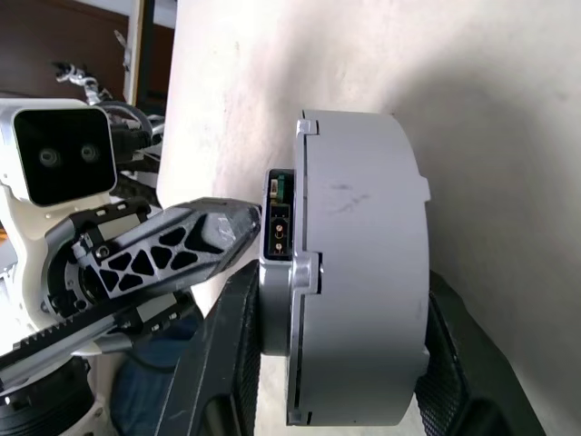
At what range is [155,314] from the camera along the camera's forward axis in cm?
14.5

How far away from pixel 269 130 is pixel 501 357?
0.603 feet

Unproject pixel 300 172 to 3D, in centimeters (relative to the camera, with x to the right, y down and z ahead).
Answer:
(0.3, -0.9, 7.4)

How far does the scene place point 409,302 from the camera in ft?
0.215

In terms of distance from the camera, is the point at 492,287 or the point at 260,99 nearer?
the point at 492,287

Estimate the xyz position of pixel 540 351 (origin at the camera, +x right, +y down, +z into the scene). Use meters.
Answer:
(0.057, 0.030, 0.080)

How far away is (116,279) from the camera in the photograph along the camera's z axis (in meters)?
0.136

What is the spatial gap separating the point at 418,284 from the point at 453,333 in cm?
1.2

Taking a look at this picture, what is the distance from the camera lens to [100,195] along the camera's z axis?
17.6cm

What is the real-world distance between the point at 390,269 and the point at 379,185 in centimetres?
1.7

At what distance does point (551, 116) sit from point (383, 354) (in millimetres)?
66

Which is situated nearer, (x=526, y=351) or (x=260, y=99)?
(x=526, y=351)

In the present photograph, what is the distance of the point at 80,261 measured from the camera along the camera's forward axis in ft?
0.474

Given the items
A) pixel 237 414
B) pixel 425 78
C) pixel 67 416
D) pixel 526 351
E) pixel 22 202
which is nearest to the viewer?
pixel 237 414

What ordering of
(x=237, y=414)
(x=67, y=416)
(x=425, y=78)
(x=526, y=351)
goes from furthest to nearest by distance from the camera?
1. (x=67, y=416)
2. (x=425, y=78)
3. (x=526, y=351)
4. (x=237, y=414)

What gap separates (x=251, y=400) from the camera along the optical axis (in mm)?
71

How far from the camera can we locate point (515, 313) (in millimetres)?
85

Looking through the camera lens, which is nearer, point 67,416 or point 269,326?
point 269,326

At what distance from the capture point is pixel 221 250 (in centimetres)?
12.0

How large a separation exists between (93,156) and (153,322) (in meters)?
0.082

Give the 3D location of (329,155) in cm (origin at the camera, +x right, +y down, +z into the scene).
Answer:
(0.9, -1.3, 7.8)

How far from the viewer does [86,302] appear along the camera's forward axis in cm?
14.9

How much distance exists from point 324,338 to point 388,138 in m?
0.046
